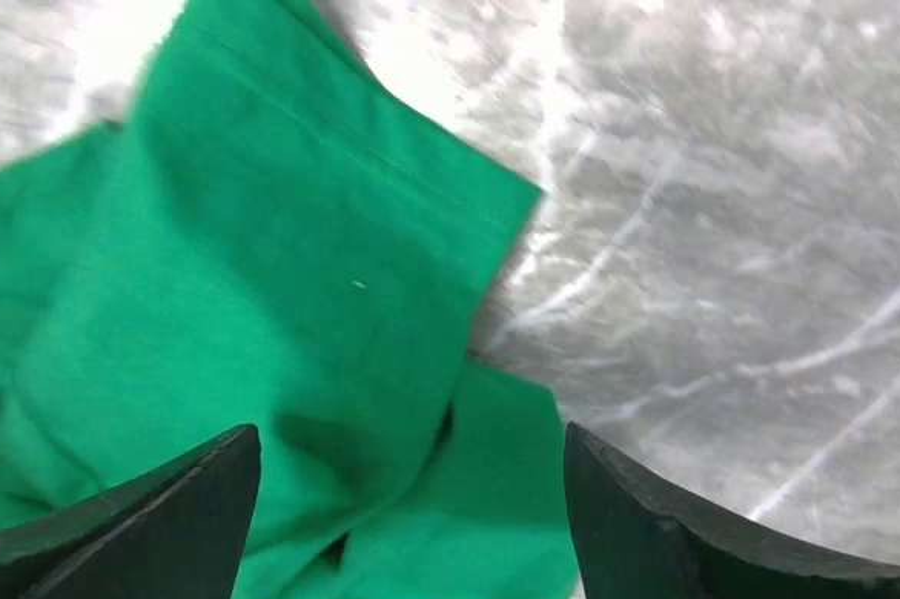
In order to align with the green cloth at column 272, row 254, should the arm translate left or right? Left for the green cloth at column 272, row 254.
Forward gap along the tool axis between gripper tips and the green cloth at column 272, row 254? Around 4.3 cm forward.
